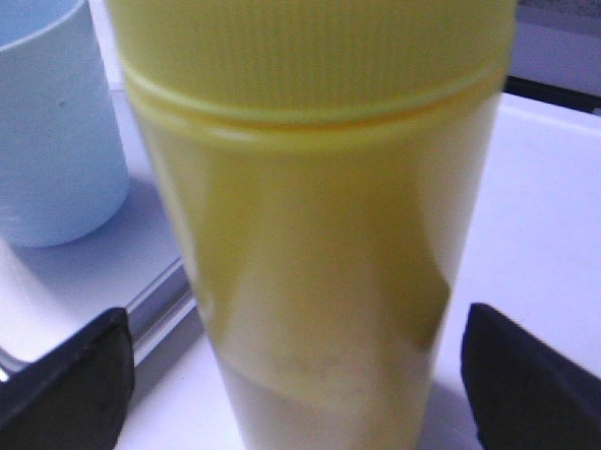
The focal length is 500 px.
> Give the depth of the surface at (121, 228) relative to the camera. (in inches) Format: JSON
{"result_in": 8}
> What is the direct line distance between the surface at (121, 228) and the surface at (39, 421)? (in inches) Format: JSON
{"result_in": 5}
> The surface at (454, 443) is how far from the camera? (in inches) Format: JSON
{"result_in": 7}
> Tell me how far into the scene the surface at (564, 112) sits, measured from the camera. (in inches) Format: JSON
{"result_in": 12}
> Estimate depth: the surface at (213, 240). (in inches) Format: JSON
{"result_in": 3}
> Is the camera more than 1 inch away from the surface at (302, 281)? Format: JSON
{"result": true}
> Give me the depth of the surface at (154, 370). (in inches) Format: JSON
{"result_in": 8}
